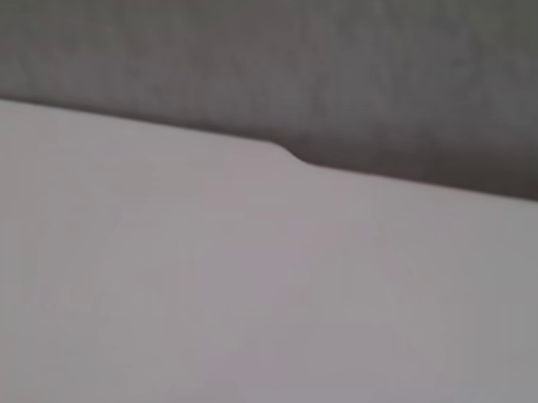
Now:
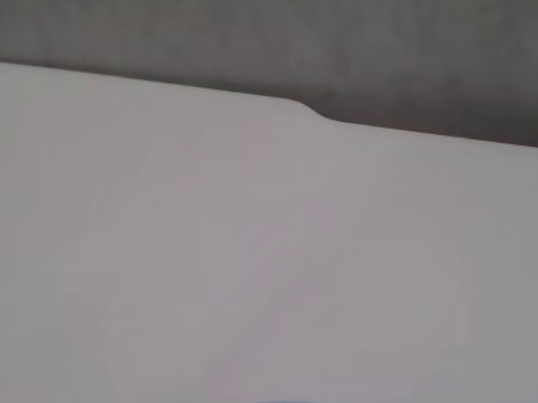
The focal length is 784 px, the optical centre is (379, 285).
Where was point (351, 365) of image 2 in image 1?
out of view
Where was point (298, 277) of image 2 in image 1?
[271, 324]
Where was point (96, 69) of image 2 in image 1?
[82, 106]
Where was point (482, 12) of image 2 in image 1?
[455, 68]
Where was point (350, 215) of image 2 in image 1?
[324, 261]
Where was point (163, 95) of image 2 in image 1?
[146, 135]
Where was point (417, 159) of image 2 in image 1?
[391, 206]
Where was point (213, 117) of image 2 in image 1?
[195, 159]
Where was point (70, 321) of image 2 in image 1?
[48, 365]
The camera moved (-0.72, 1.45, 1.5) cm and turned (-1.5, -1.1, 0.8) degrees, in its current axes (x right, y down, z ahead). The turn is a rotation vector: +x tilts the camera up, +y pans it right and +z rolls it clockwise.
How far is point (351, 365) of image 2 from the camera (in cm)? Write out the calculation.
Match in image 1: out of view, so can't triangulate
Estimated depth ~ 34.9 cm
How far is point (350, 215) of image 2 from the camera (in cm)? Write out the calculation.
Match in image 1: (324, 261)
Lens distortion: small
Without the rotation = (324, 261) rotated by (1.5, 1.1, -0.8) degrees = (339, 241)
Disparity in y = 241 - 215 = 26 px
Pixels from centre = 241 - 285 = -44 px
Depth = (focal length * move down - pixels from centre * move ahead) / disparity = (784 * 1.45 - (-44) * 1.5) / 26 = (1136.8 - (-66)) / 26 = 1202.8 / 26 = 46.3 cm
